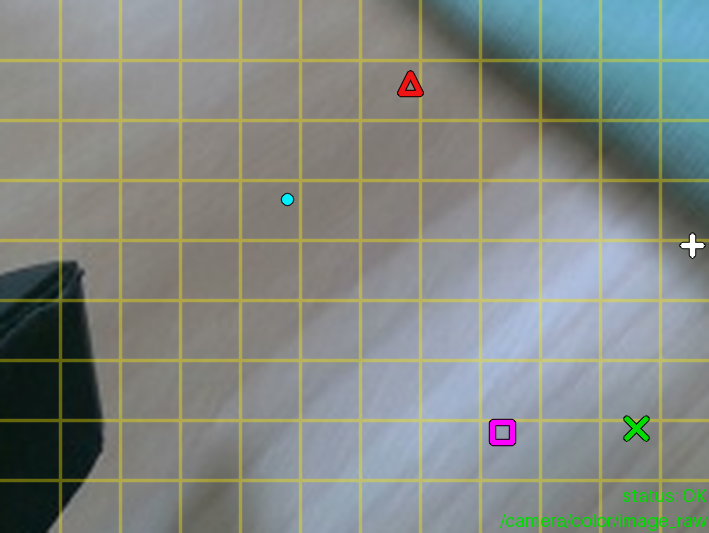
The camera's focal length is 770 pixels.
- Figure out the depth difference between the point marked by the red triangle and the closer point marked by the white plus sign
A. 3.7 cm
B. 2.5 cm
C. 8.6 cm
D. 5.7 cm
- B
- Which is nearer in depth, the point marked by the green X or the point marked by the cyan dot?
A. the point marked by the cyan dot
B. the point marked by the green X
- B
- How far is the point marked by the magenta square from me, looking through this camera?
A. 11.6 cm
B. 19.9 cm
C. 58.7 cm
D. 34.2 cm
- A
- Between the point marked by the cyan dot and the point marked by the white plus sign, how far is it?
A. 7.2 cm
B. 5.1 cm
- A
